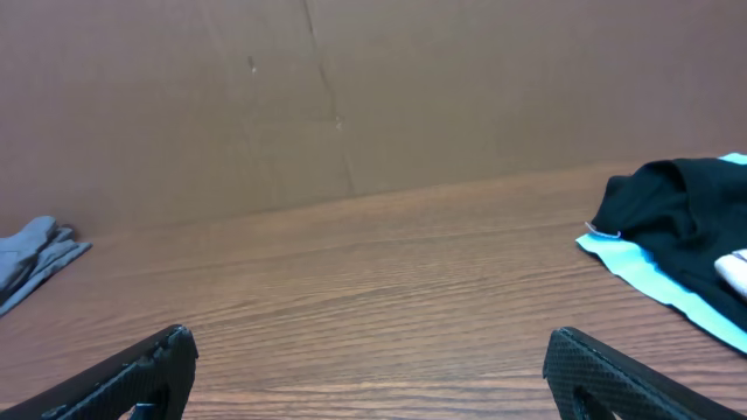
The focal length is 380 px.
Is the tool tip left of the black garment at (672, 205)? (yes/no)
yes
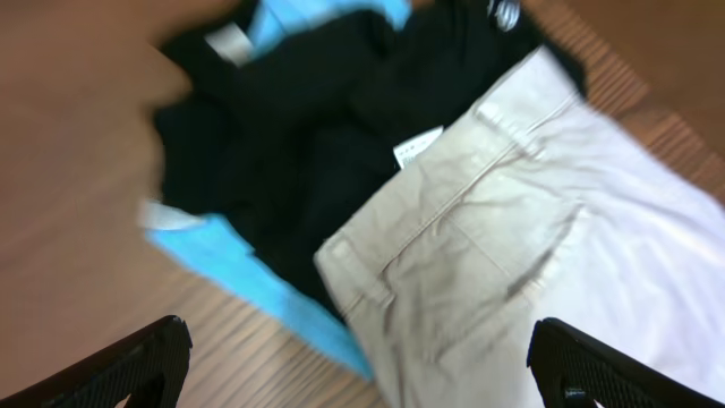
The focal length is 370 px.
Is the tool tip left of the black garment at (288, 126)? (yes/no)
no
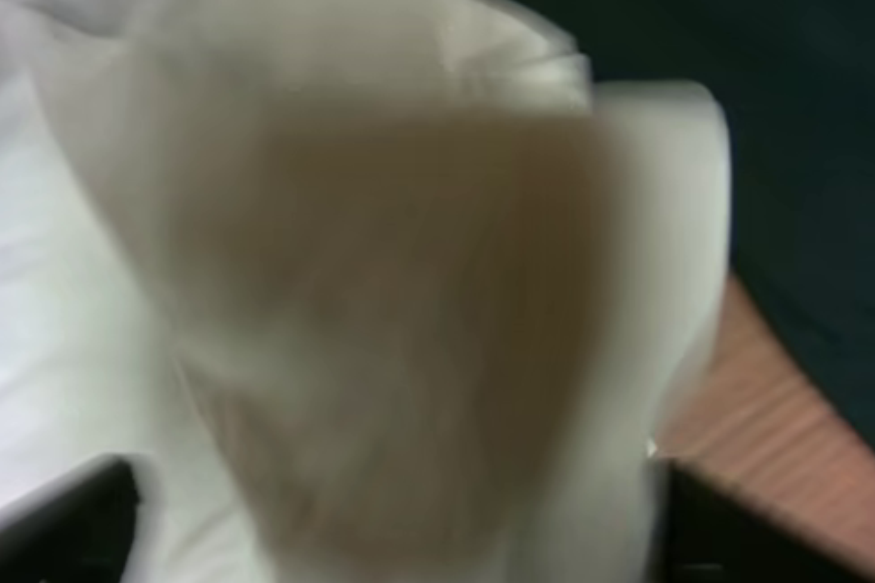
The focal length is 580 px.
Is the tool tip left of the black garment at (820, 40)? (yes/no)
yes
